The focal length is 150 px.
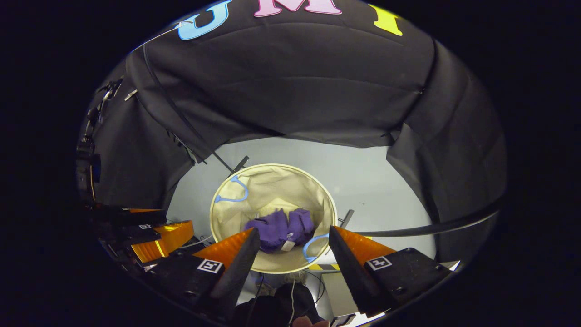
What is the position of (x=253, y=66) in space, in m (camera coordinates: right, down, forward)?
(-0.180, -0.530, 0.512)

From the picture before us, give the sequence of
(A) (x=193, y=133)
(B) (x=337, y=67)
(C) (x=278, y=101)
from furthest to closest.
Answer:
(A) (x=193, y=133) > (C) (x=278, y=101) > (B) (x=337, y=67)

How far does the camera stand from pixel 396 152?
2.817ft

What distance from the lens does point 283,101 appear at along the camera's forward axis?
722 mm

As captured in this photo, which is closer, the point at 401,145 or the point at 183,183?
the point at 401,145

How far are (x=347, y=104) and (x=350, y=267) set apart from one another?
32.68 inches

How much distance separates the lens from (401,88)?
1.704 ft

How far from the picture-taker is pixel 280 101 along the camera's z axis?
0.720 m

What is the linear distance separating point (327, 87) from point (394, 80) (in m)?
0.384

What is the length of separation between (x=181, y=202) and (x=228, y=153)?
0.716 m

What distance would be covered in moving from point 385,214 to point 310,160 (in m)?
0.646

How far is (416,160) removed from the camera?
738 mm

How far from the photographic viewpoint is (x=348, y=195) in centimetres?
82.9

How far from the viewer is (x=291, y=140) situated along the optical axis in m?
1.059

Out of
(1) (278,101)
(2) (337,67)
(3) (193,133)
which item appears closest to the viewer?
(2) (337,67)

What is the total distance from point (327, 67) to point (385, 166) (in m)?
0.800

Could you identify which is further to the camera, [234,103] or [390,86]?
[234,103]

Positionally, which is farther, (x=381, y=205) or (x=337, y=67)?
(x=381, y=205)

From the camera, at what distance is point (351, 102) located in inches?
26.85

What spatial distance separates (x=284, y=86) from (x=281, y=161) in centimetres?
55.7

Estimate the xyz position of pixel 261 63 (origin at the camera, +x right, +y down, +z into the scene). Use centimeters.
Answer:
(-13.6, -53.5, 49.4)

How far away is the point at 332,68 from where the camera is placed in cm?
50.6

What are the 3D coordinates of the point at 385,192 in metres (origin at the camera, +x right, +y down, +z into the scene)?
(0.615, 0.188, 0.796)
